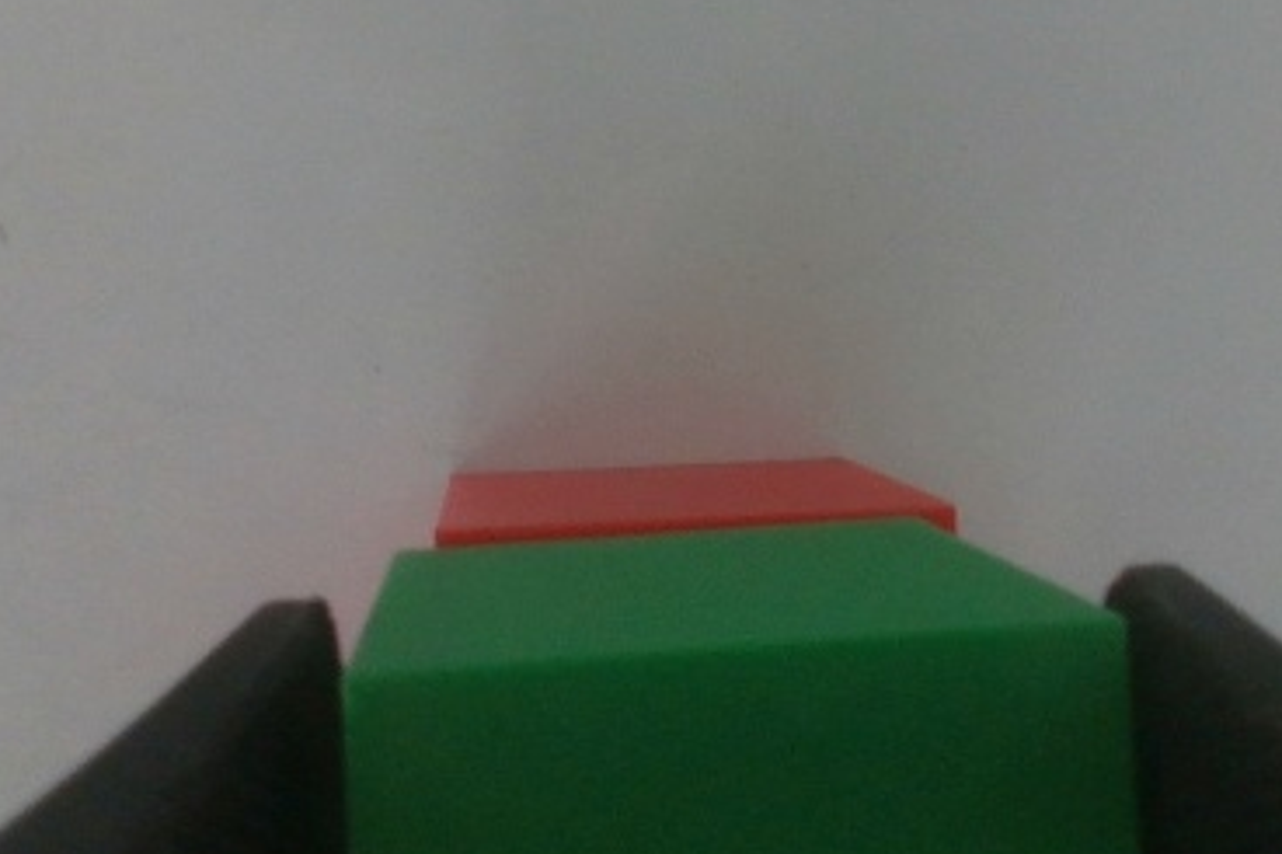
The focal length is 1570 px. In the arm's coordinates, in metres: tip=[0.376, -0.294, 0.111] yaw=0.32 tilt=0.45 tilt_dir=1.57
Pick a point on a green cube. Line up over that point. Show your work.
Green cube: pixel (736, 747)
Where the gripper would land: (756, 693)
Gap right in the image ≈ -0.003 m
Gap up in the image ≈ 0.000 m
Image right, in the arm's axes = (cos(yaw), sin(yaw)) = (cos(0.32), sin(0.32)) = (0.949, 0.315)
Image up, in the arm's axes = (-sin(yaw), cos(yaw)) = (-0.315, 0.949)
Move = gap right × image right + gap up × image up = -0.003 × (0.949, 0.315) + 0.000 × (-0.315, 0.949) = (-0.003, -0.001) m
Target = tip + move = (0.376, -0.294) + (-0.003, -0.001) = (0.373, -0.295) m
Distance to move = √((-0.003)² + (-0.001)²) = 0.003 m
Lined up to begin with (within 0.02 m)? 0.003 < 0.02, so yes
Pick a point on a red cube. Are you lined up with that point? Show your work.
Red cube: pixel (691, 507)
Where the gripper would land: (756, 693)
Gap right in the image ≈ 0.004 m
Gap up in the image ≈ 0.009 m
Image right, in the arm's axes = (cos(yaw), sin(yaw)) = (cos(0.32), sin(0.32)) = (0.949, 0.315)
Image up, in the arm's axes = (-sin(yaw), cos(yaw)) = (-0.315, 0.949)
Move = gap right × image right + gap up × image up = 0.004 × (0.949, 0.315) + 0.009 × (-0.315, 0.949) = (0.001, 0.010) m
Target = tip + move = (0.376, -0.294) + (0.001, 0.010) = (0.377, -0.284) m
Distance to move = √(0.001² + 0.010²) = 0.010 m
Lined up (within 0.02 m)? 0.010 < 0.02, so yes
